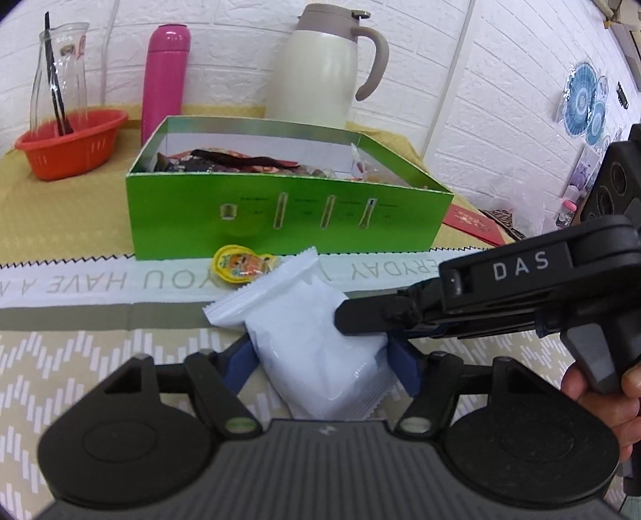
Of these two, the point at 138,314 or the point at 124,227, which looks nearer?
the point at 138,314

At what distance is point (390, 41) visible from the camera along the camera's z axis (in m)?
0.436

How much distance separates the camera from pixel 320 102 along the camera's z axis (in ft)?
1.212

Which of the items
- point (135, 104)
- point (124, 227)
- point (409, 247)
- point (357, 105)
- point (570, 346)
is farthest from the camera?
point (357, 105)

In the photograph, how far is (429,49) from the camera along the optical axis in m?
0.463

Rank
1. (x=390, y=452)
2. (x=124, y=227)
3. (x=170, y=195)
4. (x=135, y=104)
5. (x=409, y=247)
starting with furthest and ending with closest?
(x=135, y=104)
(x=409, y=247)
(x=124, y=227)
(x=170, y=195)
(x=390, y=452)

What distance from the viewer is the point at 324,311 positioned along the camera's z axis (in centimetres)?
15.1

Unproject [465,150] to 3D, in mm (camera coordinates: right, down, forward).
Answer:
(341, -292, 661)

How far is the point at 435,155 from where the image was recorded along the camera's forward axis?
643 mm

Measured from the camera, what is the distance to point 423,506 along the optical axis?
36mm

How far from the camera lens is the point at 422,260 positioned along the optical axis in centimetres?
28.3

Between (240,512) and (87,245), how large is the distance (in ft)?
0.790

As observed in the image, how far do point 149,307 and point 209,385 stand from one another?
0.115m

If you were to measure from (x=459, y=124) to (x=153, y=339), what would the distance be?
72.2cm

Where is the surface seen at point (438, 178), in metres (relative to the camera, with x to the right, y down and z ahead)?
(0.272, -0.218, 0.693)

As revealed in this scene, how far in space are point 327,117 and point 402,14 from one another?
0.299 m

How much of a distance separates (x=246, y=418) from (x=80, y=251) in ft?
0.711

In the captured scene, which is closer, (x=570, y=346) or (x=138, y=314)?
(x=570, y=346)

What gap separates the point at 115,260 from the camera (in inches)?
7.10

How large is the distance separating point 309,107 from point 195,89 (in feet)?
0.666

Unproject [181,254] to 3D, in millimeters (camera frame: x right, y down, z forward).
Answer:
(-108, -8, 199)

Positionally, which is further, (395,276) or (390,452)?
(395,276)

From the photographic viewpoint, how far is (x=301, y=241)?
23.2cm
